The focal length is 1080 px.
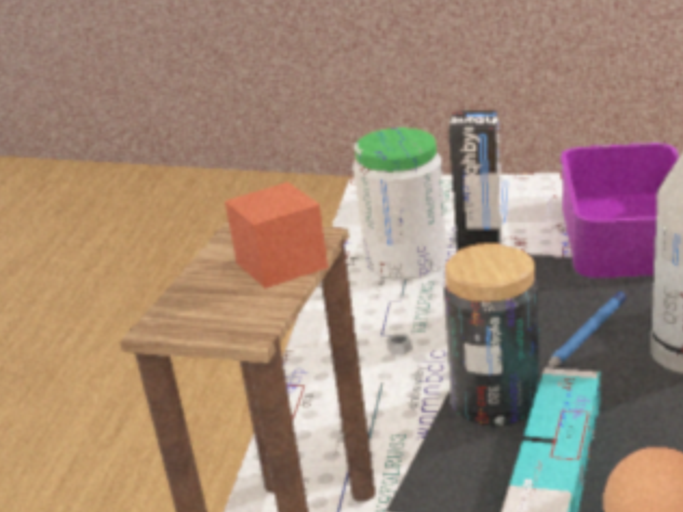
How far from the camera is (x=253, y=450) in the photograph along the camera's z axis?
0.82 meters

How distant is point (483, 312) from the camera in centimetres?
75.8

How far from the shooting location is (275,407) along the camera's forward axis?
58.1 centimetres

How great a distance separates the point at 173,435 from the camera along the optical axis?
61.3 cm

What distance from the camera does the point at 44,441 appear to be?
2.52 m

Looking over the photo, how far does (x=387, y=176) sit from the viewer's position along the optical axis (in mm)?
983
